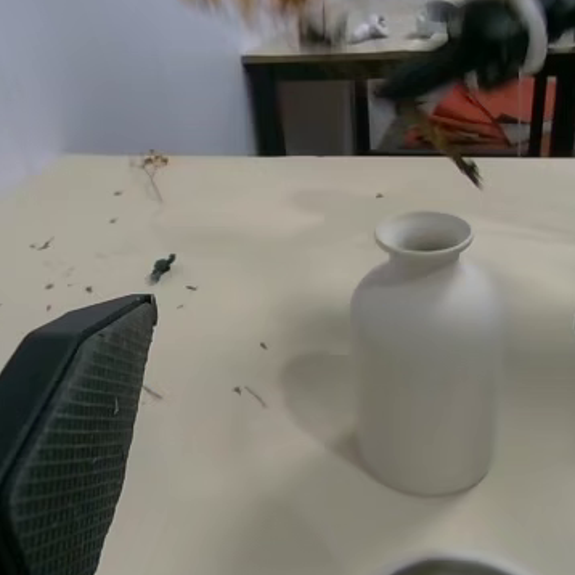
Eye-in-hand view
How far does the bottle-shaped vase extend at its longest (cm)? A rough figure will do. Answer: approx. 14 cm
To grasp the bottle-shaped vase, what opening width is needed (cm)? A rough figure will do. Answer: approx. 7 cm
